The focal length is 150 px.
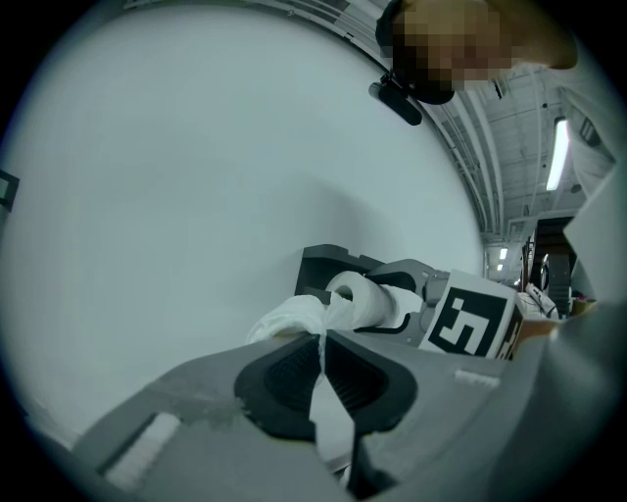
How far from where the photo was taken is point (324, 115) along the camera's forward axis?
1.088 ft

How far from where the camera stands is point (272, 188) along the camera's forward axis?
263 millimetres

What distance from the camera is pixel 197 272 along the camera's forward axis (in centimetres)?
19.9

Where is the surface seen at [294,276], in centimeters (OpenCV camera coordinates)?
(-3.9, 4.5, 27.7)

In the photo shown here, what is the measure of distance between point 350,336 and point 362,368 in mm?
28

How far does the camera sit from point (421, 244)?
529mm

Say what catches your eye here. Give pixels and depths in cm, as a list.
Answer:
- roll (366, 299): 18.4 cm

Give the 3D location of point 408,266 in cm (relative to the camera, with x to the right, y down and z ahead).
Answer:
(12.5, 1.8, 18.0)

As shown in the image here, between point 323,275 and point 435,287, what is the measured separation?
208 mm

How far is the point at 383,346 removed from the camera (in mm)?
71

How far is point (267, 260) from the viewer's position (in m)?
0.255

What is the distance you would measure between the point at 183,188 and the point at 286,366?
0.292m

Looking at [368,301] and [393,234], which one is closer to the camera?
[368,301]

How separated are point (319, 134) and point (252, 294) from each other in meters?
0.401

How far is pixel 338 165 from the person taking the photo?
1.119 feet

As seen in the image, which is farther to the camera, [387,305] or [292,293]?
[292,293]

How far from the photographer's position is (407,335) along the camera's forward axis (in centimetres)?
14.4

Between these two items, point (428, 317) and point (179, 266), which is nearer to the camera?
point (428, 317)
